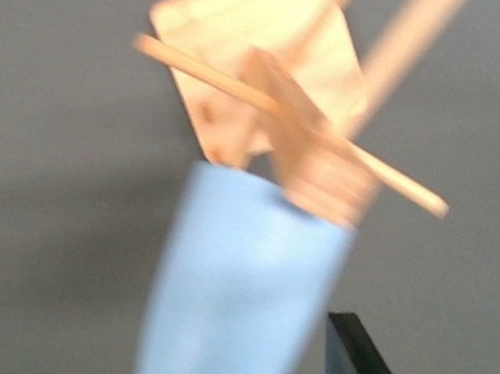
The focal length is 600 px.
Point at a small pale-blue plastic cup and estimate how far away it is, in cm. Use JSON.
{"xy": [251, 266], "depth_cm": 25.0}
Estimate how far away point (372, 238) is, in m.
0.60
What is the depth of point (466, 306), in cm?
61.1
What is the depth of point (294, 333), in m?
0.26
